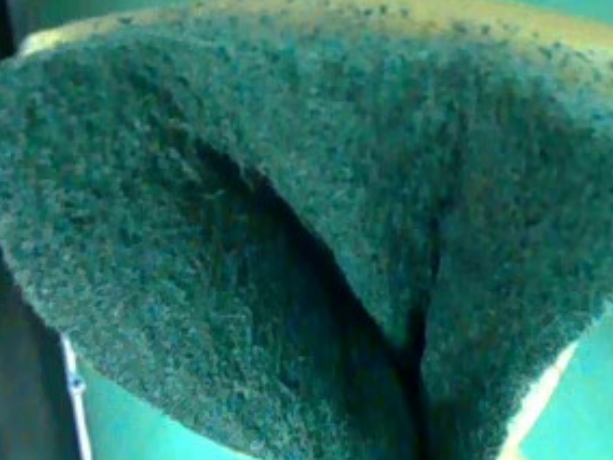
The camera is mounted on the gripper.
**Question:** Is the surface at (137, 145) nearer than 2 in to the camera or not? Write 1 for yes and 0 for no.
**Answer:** 0

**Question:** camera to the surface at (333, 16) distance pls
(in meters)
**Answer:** 0.065 m.

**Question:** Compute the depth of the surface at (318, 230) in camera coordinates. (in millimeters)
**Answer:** 71 mm.

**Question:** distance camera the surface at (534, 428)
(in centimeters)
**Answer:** 15.9 cm.

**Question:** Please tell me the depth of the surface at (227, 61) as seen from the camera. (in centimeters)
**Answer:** 6.5 cm.

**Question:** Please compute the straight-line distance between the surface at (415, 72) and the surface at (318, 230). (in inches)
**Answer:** 0.7 in.

